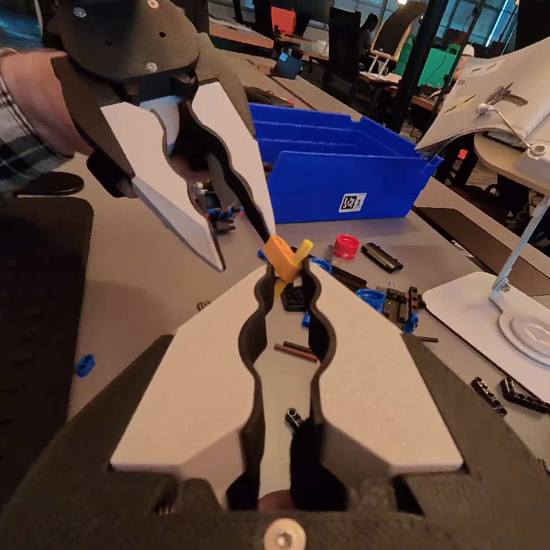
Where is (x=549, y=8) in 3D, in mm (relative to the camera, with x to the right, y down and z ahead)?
(1196, -1148, 1553)

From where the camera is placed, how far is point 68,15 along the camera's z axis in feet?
0.64

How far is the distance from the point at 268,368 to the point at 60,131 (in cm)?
22.7

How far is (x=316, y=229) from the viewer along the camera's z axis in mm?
500

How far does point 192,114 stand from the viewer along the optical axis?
20.6cm

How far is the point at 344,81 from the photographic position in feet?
8.58

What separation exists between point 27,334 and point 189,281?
14.4 cm

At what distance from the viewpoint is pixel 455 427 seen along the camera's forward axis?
67 millimetres

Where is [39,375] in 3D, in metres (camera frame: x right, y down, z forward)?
(-0.150, 0.065, 0.227)

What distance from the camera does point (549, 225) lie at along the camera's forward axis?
2052 mm

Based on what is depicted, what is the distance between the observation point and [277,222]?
485 mm

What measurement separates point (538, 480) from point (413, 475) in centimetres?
2.1

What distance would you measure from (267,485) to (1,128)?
29.9 centimetres

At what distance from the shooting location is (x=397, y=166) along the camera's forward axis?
1.648 ft

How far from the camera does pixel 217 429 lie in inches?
2.66

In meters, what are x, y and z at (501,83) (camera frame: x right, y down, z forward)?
(0.247, -0.207, 0.385)
